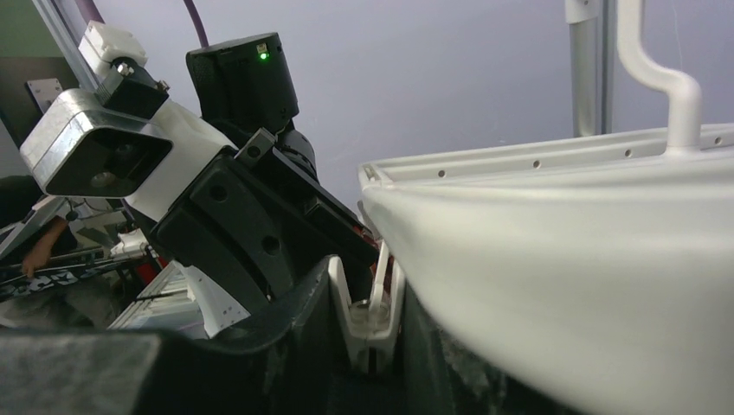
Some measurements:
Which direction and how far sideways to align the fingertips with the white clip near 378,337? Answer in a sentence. The sideways correction needed to align the end effector with the white clip near 378,337 is 0.3 cm to the right.
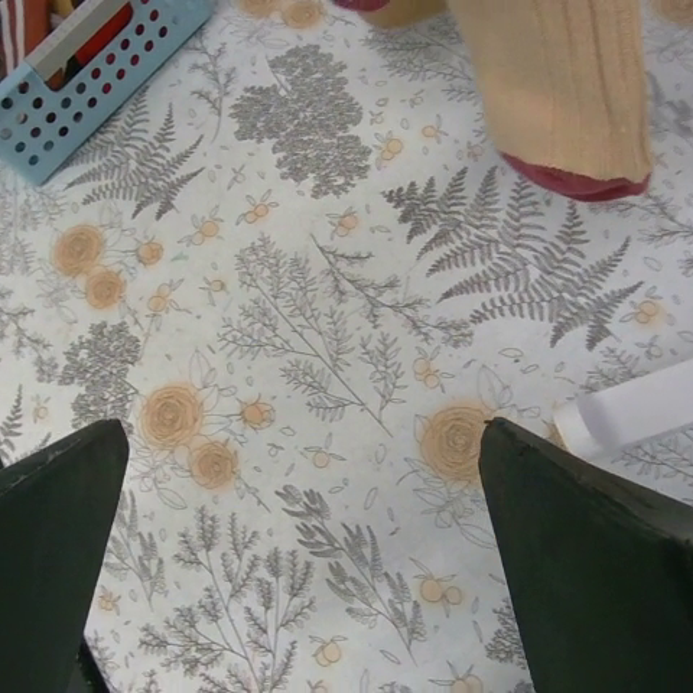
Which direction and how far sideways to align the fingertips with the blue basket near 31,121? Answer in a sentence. The sideways correction needed to align the end effector with the blue basket near 31,121 is 18.3 cm to the left.
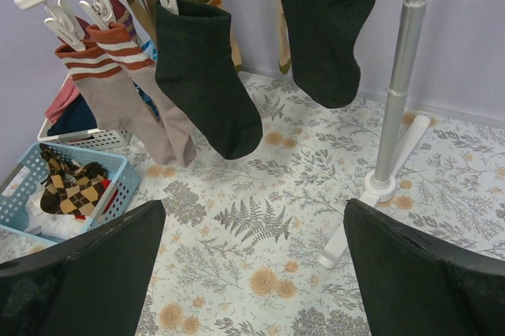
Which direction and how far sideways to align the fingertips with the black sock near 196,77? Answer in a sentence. The sideways correction needed to align the end effector with the black sock near 196,77 is 6.7 cm to the left.
